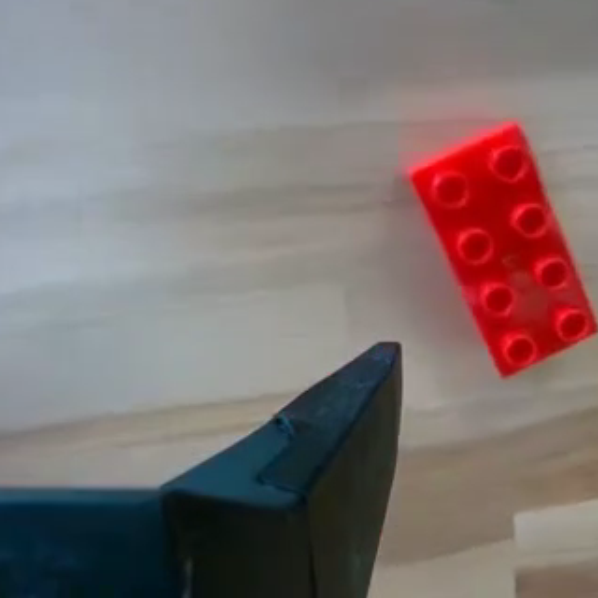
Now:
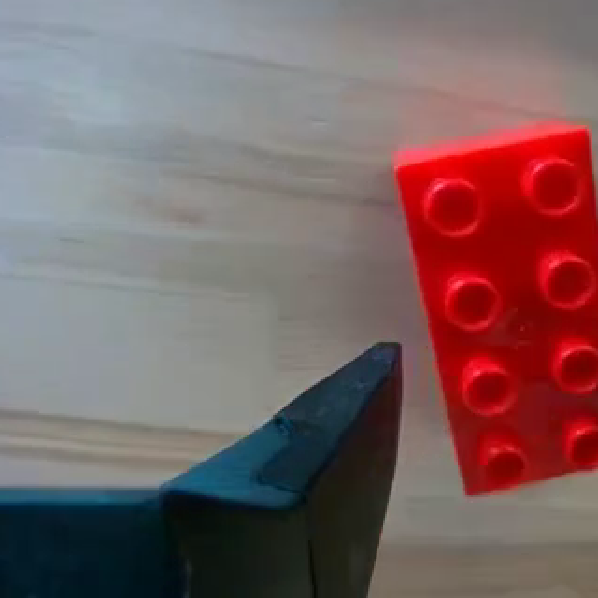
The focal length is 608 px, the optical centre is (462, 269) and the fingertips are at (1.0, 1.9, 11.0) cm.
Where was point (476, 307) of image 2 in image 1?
[479, 249]
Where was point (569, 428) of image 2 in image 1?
[556, 314]
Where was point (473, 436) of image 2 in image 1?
[496, 332]
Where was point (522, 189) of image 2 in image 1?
[490, 169]
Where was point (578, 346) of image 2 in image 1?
[550, 259]
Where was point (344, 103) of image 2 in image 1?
[358, 140]
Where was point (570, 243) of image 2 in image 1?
[527, 196]
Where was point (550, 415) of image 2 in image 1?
[543, 303]
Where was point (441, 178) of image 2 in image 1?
[439, 173]
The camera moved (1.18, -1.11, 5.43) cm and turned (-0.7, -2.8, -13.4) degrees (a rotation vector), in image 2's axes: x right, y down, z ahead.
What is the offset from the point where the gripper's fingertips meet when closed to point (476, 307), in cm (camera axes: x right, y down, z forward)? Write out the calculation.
Same point in image 1: (479, 249)
Lens distortion: small
Corrected for the turn = (479, 249) rotated by (0.7, 2.8, 13.4) degrees = (514, 250)
Parallax in y = 250 - 307 = -57 px
Pixels from centre = 250 - 269 = -19 px
Depth = (focal length * move down - pixels from centre * move ahead) / parallax = (608 * (-1.11) - (-19) * 5.43) / (-57) = (-674.88 - (-103.17)) / (-57) = -571.71 / (-57) = 10.0 cm
Right of the camera = (x - centre x) * depth / focal length = (476 - 462) * 10.0 / 608 = 0.2 cm
Down from the camera = (y - centre y) * depth / focal length = (307 - 269) * 10.0 / 608 = 0.6 cm
From the fingertips = (right, down, depth) - fingertips = (0.2, 0.6, 10.0) - (1.0, 1.9, 11.0) = (-0.8, -1.3, -1.0) cm
Would the fingertips close on that exact spot? maybe
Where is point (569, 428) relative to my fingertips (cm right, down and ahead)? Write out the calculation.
Same point in image 1: (556, 314)
Lens distortion: small
Corrected for the turn = (556, 314) rotated by (0.7, 2.8, 13.4) degrees = (574, 331)
Parallax in y = 331 - 428 = -97 px
Pixels from centre = 331 - 269 = 62 px
Depth = (focal length * move down - pixels from centre * move ahead) / parallax = (608 * (-1.11) - 62 * 5.43) / (-97) = (-674.88 - 336.66) / (-97) = -1011.54 / (-97) = 10.4 cm
Right of the camera = (x - centre x) * depth / focal length = (569 - 462) * 10.4 / 608 = 1.8 cm
Down from the camera = (y - centre y) * depth / focal length = (428 - 269) * 10.4 / 608 = 2.7 cm
From the fingertips = (right, down, depth) - fingertips = (1.8, 2.7, 10.4) - (1.0, 1.9, 11.0) = (0.8, 0.8, -0.6) cm
Would the fingertips close on that exact spot? yes
